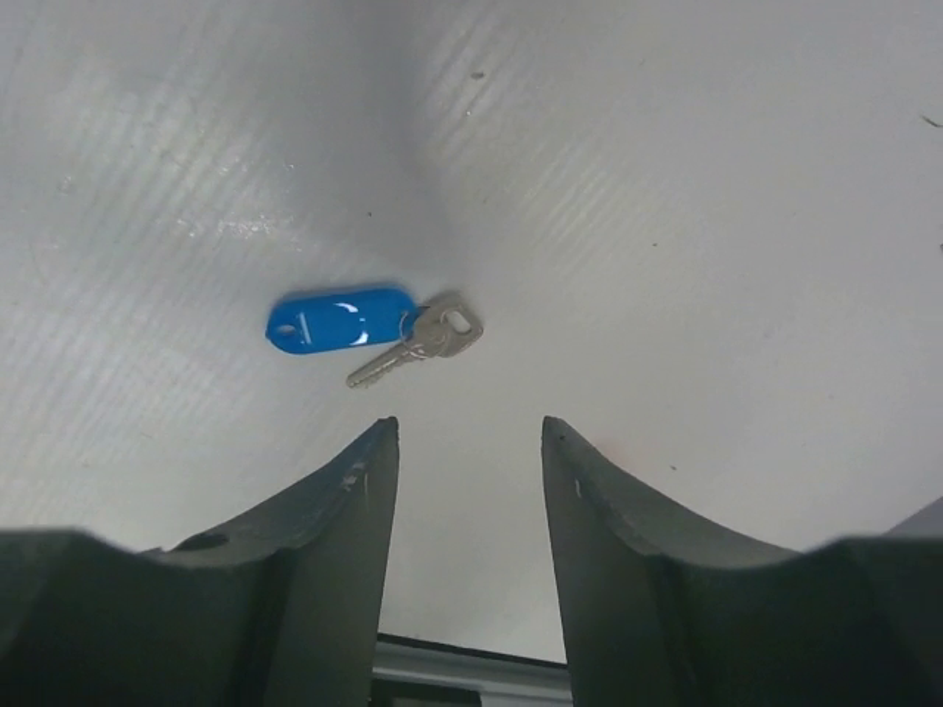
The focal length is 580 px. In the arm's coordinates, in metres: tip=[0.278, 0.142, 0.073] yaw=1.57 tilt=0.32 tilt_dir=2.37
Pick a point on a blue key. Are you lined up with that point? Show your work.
Blue key: at (377, 315)
Going straight down, the gripper lands at: (430, 308)
Offset right in the image ≈ -0.018 m
Offset up in the image ≈ 0.001 m
Image right, in the arm's axes = (cos(yaw), sin(yaw)) = (cos(1.57), sin(1.57)) = (0.001, 1.000)
Image up, in the arm's axes = (-sin(yaw), cos(yaw)) = (-1.000, 0.001)
Move = offset right * image right + offset up * image up = -0.018 * (0.001, 1.000) + 0.001 * (-1.000, 0.001) = (-0.001, -0.018) m
Goal = tip + move = (0.278, 0.142) + (-0.001, -0.018) = (0.277, 0.124) m
Length of the move = sqrt((-0.001)^2 + (-0.018)^2) = 0.018 m
Lined up (within 0.02 m)? 0.018 < 0.02, so yes
